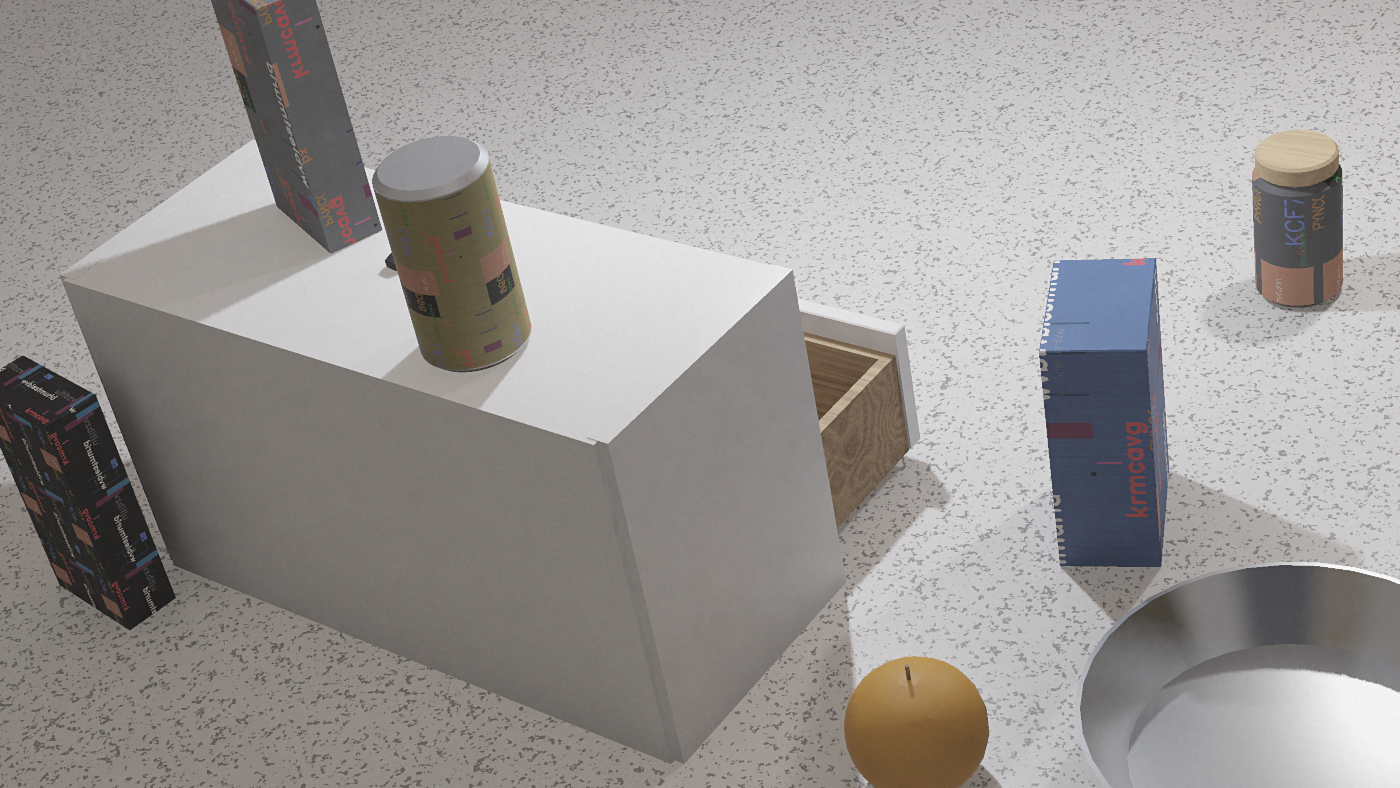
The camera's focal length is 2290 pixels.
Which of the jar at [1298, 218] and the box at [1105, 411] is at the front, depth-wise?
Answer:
the box
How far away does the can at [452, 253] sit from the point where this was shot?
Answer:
1.26m
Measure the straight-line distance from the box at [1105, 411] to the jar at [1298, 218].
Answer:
0.30m
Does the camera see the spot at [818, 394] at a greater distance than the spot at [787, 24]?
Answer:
nope
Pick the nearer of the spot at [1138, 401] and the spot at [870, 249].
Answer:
the spot at [1138, 401]
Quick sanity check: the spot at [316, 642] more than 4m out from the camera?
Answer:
nope
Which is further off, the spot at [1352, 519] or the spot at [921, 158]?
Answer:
the spot at [921, 158]
